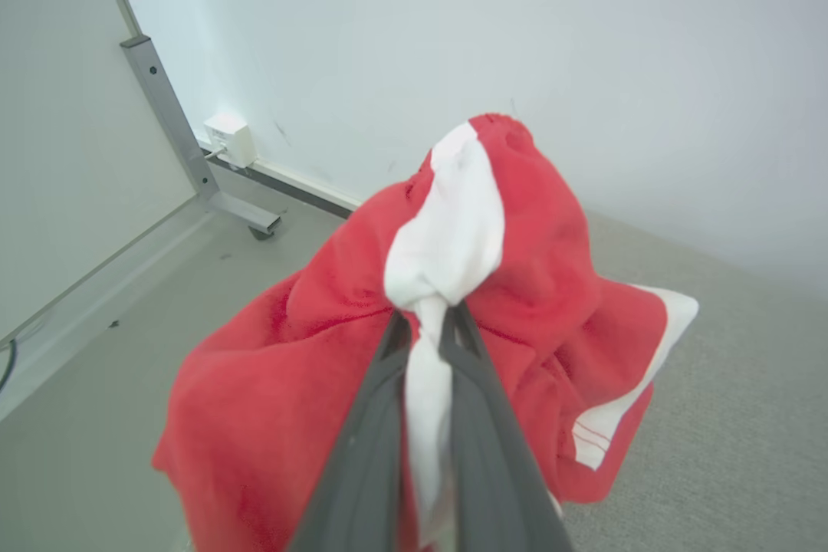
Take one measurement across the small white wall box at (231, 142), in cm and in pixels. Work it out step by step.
Physical size ≈ 11.7 cm
Opposite edges: (222, 112), (239, 167)
Apparent size = sqrt((239 - 222)^2 + (167 - 112)^2) = 58 px
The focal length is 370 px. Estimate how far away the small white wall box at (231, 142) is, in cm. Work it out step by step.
Depth = focal length * physical size / apparent size = 370 * 11.7 / 58 = 74.6 cm
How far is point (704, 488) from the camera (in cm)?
24.2
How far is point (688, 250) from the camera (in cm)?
51.4
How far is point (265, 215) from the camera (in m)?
0.813
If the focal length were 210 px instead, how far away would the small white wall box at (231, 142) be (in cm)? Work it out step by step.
Depth = focal length * physical size / apparent size = 210 * 11.7 / 58 = 42.4 cm
